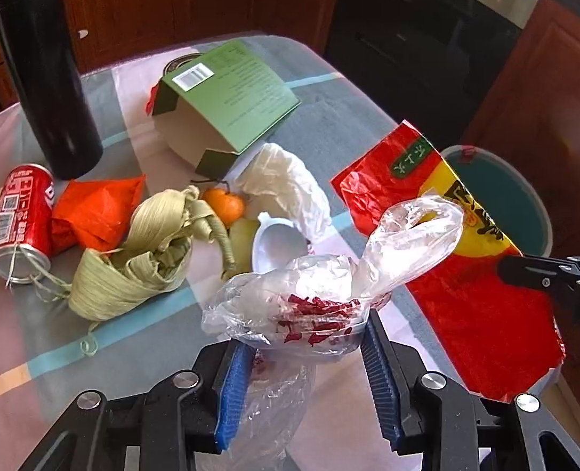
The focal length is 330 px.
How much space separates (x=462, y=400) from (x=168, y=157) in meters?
0.318

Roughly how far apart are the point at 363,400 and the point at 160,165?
0.903 feet

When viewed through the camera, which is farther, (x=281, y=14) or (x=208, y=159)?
(x=281, y=14)

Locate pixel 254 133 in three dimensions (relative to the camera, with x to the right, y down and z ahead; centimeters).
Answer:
(-3.0, -8.4, 26.3)

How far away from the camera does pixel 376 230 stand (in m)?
0.126

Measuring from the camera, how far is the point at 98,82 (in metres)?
0.367

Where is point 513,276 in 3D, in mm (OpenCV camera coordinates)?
(135, 25, 165)

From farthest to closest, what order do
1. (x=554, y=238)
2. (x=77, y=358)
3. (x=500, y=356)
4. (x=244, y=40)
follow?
1. (x=554, y=238)
2. (x=244, y=40)
3. (x=77, y=358)
4. (x=500, y=356)

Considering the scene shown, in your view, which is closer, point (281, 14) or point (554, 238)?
point (554, 238)

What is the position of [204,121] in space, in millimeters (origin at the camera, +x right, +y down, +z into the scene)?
(-68, -90, 244)

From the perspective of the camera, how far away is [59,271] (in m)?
0.230

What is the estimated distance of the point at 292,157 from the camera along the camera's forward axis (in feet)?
0.865

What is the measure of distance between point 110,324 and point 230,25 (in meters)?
1.463

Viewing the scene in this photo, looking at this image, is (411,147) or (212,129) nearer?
(411,147)

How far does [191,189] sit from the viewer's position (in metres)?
0.252

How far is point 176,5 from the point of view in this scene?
3.420 feet

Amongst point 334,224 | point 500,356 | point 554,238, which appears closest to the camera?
point 500,356

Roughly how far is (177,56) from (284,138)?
0.236 metres

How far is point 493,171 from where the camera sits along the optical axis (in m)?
0.490

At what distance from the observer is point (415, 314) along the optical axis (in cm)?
25.1

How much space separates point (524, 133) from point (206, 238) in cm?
70.2

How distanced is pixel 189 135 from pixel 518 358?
310 millimetres

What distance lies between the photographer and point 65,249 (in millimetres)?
241
